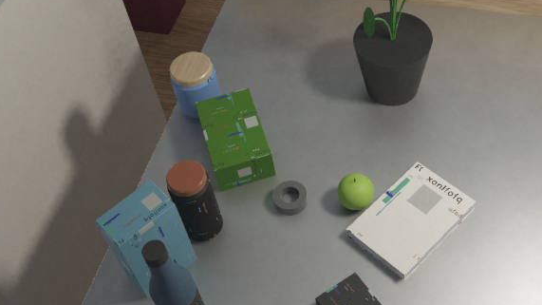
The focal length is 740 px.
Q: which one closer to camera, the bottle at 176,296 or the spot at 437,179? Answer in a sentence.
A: The bottle at 176,296 is nearer the lens.
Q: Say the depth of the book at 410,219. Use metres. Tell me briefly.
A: Depth: 1.149 m.
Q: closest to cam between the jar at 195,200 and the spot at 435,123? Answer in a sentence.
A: I'd say the jar at 195,200.
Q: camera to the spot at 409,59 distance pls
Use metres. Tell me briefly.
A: About 1.217 m from the camera.
